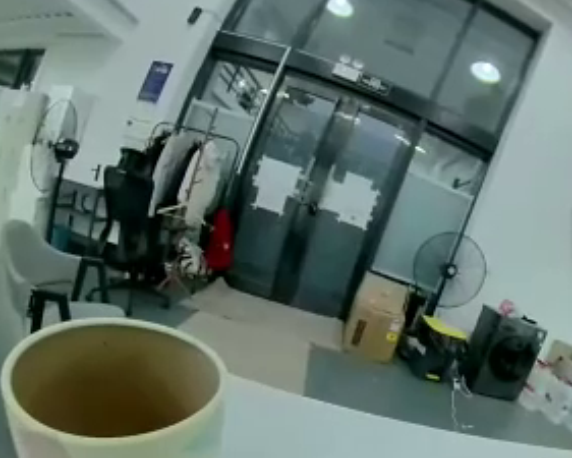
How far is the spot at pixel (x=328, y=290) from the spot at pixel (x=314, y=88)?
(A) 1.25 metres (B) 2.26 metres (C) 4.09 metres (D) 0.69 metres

B

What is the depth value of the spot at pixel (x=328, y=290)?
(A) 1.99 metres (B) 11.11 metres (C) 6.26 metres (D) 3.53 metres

D

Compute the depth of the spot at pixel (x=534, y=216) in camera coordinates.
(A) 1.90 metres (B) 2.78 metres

B

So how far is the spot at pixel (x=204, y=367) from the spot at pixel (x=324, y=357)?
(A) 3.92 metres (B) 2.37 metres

B

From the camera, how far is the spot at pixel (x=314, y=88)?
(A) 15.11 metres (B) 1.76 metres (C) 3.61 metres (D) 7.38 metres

C

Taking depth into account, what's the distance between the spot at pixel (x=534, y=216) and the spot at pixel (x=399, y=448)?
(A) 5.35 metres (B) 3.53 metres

B

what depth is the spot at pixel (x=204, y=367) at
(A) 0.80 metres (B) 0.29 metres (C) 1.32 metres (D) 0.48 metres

B

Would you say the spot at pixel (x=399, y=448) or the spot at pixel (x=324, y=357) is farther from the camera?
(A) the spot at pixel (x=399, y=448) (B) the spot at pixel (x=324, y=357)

B

